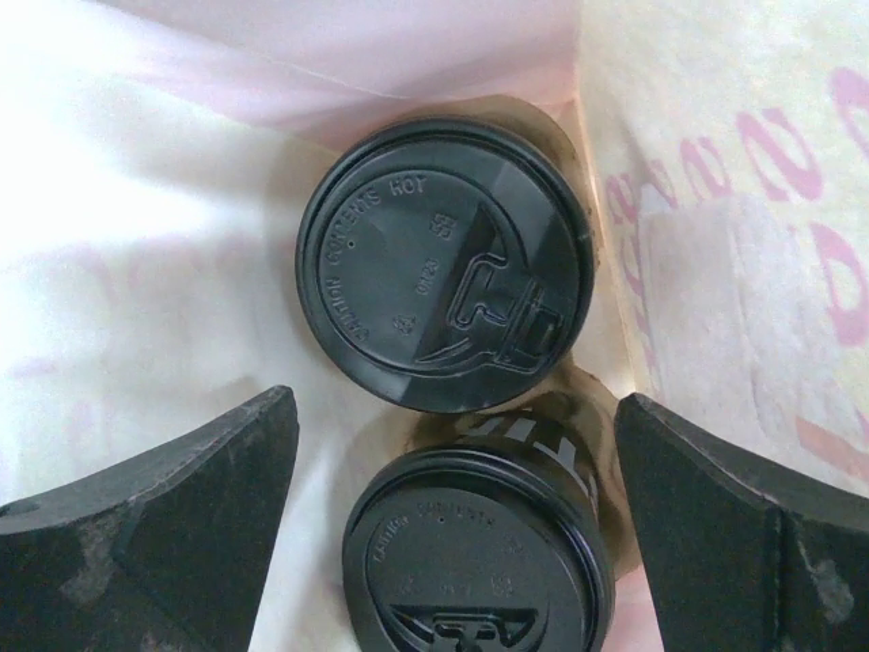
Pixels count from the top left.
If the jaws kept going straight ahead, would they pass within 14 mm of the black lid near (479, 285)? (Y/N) N.
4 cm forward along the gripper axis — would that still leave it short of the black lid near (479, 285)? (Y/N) N.
